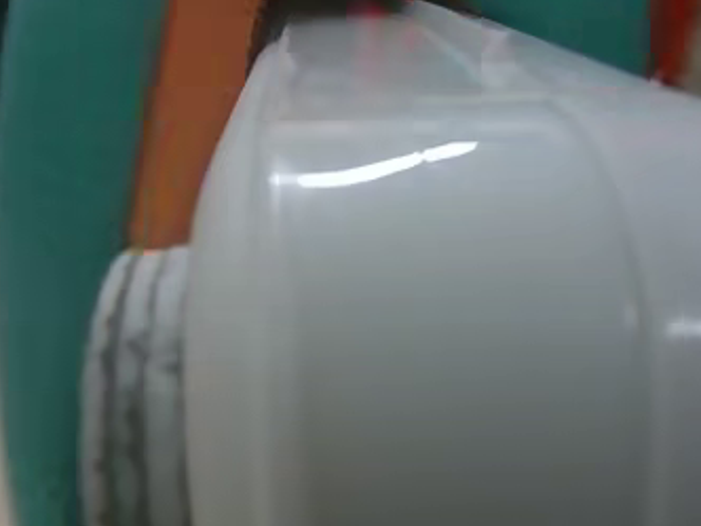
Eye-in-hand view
From the viewpoint of this photo, the white box at [514, 442] is 0.05 metres away.
Looking through the camera, the surface at [338, 258] is about 0.06 metres away.
The surface at [600, 235] appears at a camera distance of 0.06 metres.
Looking through the camera, the surface at [328, 478] is about 0.05 metres away.
Measured from the camera, the surface at [623, 216] is 0.06 metres away.
